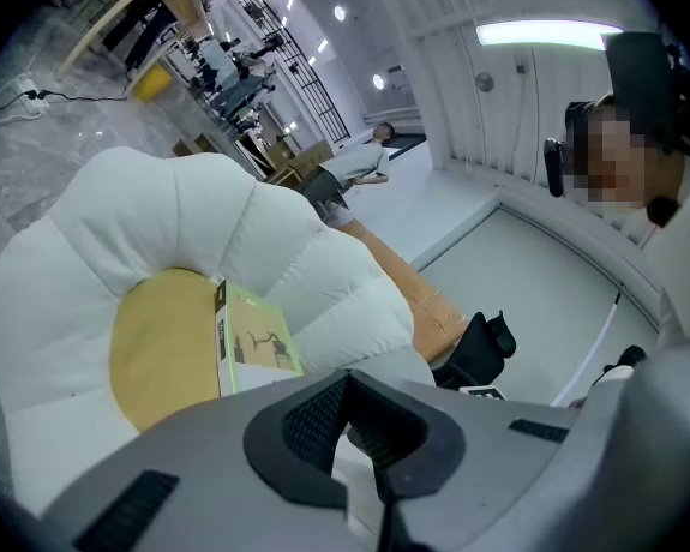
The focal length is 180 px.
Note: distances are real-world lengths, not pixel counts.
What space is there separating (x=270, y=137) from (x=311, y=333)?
23.209 ft

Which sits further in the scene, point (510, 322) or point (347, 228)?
point (347, 228)

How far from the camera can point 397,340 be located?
42.9 centimetres

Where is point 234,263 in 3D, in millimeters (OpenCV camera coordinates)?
(-238, -29, 357)

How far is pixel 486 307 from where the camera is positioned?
4.191 feet

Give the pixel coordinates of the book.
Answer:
(255, 340)

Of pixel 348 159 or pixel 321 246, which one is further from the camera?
pixel 348 159

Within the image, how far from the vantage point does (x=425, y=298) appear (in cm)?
136.4

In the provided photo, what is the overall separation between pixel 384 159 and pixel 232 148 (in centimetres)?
150.6

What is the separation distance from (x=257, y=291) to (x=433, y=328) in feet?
3.98

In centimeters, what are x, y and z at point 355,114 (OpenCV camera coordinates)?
(40.3, -611.5, 559.0)

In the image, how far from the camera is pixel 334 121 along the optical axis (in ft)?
18.48

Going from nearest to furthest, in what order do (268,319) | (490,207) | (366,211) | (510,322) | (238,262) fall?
(268,319)
(238,262)
(510,322)
(490,207)
(366,211)

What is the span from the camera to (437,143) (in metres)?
2.12

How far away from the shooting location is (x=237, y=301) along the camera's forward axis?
277 millimetres

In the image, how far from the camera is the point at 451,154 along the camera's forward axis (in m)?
2.23

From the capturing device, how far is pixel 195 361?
0.615 feet

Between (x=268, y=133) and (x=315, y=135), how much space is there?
1731 millimetres
